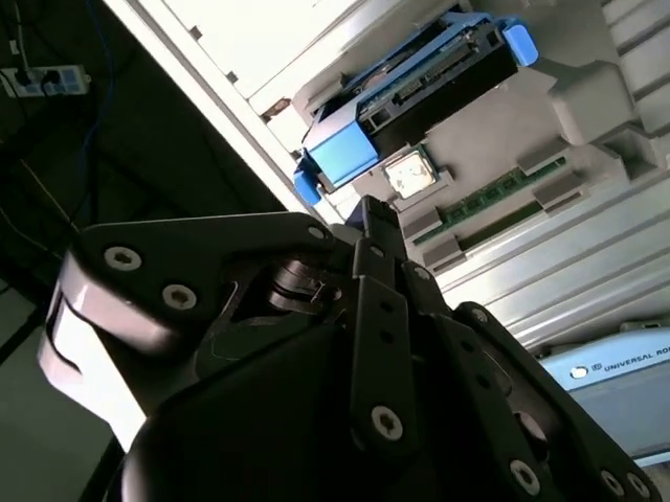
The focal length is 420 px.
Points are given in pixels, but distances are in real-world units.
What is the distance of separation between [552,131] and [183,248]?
1.099 ft

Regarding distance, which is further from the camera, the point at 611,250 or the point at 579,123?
the point at 611,250

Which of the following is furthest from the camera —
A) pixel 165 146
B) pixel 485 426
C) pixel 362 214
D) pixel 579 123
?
pixel 165 146

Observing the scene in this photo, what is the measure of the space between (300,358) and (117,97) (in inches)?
51.22

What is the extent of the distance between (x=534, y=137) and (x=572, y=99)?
15.8 centimetres

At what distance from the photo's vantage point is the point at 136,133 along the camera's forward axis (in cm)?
119.6

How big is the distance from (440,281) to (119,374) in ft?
1.257

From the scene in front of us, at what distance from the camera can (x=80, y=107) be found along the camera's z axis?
3.805 ft

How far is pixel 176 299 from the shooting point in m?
0.075

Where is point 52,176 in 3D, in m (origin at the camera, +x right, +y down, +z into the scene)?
(-0.871, -0.226, 1.270)

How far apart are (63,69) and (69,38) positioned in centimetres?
8.4

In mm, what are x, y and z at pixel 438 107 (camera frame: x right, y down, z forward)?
(46, -63, 183)

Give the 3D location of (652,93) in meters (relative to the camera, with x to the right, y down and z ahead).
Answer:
(0.248, -0.121, 0.318)

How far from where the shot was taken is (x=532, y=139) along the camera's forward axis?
0.335 metres

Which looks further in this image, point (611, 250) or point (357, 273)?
point (611, 250)

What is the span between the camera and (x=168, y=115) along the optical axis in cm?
116.7

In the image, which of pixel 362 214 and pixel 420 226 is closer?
pixel 362 214

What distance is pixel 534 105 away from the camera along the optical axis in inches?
12.67

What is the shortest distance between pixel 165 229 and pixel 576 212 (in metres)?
0.386

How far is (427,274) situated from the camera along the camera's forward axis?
5.22 inches

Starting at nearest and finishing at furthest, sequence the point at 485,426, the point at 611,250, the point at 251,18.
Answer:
1. the point at 485,426
2. the point at 251,18
3. the point at 611,250

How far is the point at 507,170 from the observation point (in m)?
0.351

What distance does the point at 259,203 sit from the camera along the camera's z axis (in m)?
1.302
